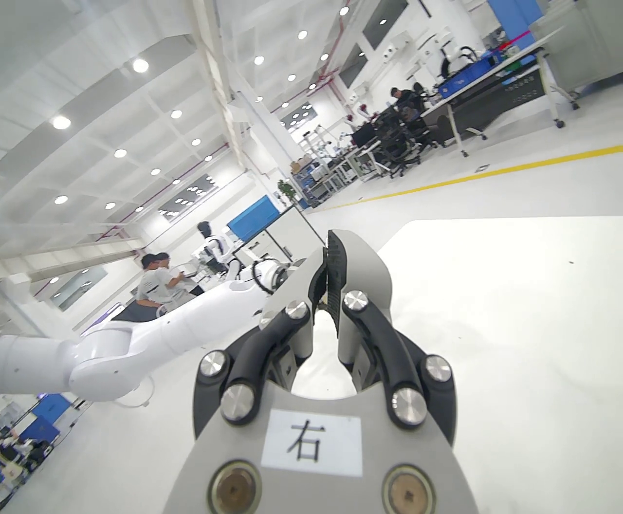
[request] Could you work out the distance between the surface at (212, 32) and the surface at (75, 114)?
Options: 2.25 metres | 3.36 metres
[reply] 2.25 metres
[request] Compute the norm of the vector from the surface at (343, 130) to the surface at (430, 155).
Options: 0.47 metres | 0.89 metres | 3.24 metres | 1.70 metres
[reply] 3.24 metres
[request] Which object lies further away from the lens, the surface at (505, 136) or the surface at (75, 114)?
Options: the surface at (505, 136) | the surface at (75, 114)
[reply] the surface at (75, 114)
